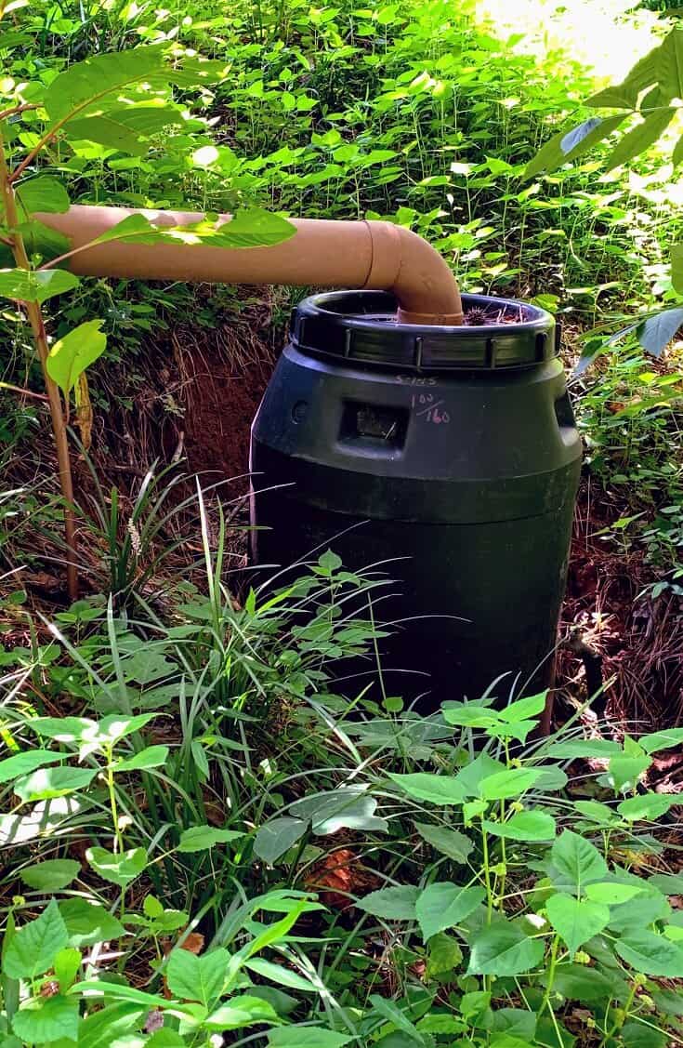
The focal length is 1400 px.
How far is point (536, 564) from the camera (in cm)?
232.4
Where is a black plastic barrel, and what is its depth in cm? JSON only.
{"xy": [426, 480], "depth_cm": 220.0}
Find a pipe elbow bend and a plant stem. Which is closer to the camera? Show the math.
Pipe elbow bend: at (426, 284), depth ≈ 239.1 cm
Plant stem: at (487, 875), depth ≈ 146.6 cm
Depths: 146.6 < 239.1
Closer to the camera: plant stem
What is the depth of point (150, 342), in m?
2.847
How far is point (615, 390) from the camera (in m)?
3.133
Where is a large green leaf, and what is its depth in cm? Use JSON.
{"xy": [206, 231], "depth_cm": 185.9}
